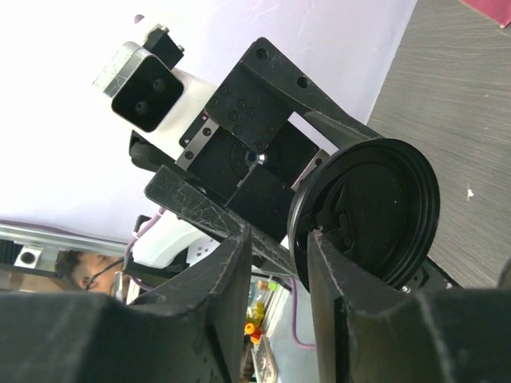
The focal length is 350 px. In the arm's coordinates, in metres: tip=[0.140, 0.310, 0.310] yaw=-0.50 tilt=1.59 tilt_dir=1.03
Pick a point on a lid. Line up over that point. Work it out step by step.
Lid: pixel (366, 199)
Where the gripper would land: right of the picture
Gap right in the picture ≈ 0.007 m, ignoring height (the point only appears left of the landing spot because of the viewpoint)
Gap up in the picture ≈ 0.032 m
Picture right, in the arm's axes = (cos(yaw), sin(yaw)) = (cos(-0.50), sin(-0.50)) = (0.878, -0.479)
Picture up, in the arm's axes = (-sin(yaw), cos(yaw)) = (0.479, 0.878)
Move = gap right × picture right + gap up × picture up = 0.007 × (0.878, -0.479) + 0.032 × (0.479, 0.878) = (0.021, 0.025) m
Goal = tip + move = (0.140, 0.310) + (0.021, 0.025) = (0.161, 0.335) m
Length of the move = √(0.021² + 0.025²) = 0.033 m
Lined up before moving (within 0.02 m)? 0.033 ≥ 0.02, so no
